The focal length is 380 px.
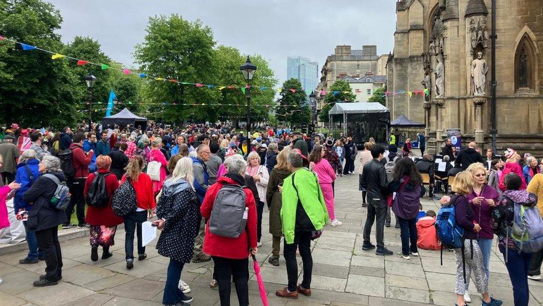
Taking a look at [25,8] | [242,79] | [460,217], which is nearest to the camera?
[460,217]

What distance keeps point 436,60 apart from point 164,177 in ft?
54.3

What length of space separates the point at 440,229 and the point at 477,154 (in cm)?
740

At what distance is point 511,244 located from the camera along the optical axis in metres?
4.30

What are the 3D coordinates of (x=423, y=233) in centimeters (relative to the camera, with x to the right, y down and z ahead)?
(292, 155, 732)

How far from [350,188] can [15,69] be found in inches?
722

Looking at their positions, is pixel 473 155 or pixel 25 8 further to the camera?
pixel 25 8

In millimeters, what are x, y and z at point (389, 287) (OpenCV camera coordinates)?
(1666, 1897, 5355)

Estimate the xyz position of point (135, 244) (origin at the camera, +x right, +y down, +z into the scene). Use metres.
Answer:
(-2.63, 1.78, 7.36)

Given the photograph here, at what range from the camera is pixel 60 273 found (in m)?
5.59

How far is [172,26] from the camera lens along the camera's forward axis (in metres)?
40.8

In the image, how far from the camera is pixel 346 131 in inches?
1123

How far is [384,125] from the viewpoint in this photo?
30.5 m

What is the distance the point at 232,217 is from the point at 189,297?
1514 millimetres

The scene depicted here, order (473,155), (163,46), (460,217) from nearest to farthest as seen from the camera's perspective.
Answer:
(460,217), (473,155), (163,46)

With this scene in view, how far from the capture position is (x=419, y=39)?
3238cm

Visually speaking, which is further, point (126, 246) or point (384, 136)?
point (384, 136)

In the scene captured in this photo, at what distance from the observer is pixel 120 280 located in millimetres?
5547

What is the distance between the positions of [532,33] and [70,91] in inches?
925

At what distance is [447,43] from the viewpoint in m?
16.9

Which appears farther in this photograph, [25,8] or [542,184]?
[25,8]

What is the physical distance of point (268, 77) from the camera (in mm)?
73375

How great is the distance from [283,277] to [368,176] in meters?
2.42
